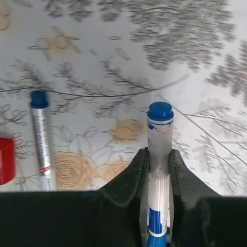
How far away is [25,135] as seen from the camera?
0.511 ft

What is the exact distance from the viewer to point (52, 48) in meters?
0.128

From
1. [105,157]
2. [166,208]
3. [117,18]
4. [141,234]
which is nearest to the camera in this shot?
[141,234]

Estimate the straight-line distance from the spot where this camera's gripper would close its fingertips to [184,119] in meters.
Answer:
0.031

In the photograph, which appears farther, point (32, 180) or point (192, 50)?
point (32, 180)

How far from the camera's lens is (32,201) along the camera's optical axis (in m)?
0.036

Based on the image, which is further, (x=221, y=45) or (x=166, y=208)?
(x=166, y=208)

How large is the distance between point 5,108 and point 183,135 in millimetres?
116

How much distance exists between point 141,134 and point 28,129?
0.240 feet

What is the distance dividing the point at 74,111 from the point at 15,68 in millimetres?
39

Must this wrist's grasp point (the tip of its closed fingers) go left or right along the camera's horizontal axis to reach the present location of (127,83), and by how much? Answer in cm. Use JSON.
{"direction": "left", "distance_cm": 2.1}

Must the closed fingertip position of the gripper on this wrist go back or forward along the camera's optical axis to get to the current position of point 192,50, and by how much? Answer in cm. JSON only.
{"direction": "back", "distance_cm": 1.9}

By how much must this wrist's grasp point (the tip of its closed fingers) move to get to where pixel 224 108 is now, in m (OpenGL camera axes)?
(0.047, 0.032, -0.001)

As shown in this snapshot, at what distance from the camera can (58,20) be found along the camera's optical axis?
121 mm

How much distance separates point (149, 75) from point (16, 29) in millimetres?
73

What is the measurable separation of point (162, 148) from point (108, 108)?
4.5 cm

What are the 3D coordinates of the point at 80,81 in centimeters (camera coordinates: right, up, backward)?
(-2.5, 2.5, -13.7)

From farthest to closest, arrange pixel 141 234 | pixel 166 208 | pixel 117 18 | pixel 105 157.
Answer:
pixel 105 157
pixel 166 208
pixel 117 18
pixel 141 234

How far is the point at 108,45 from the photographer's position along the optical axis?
0.416ft

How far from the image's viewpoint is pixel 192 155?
0.168 metres

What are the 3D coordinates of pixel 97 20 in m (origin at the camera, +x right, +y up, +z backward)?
(-0.013, 0.054, -0.121)

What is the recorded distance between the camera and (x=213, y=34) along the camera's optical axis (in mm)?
123

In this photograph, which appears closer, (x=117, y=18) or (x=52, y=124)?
(x=117, y=18)

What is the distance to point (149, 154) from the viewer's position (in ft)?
0.424

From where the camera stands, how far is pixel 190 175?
9.2 cm

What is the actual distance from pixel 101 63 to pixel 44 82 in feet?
0.115

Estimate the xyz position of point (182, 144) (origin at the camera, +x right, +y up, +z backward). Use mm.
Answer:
(45, -16, -163)
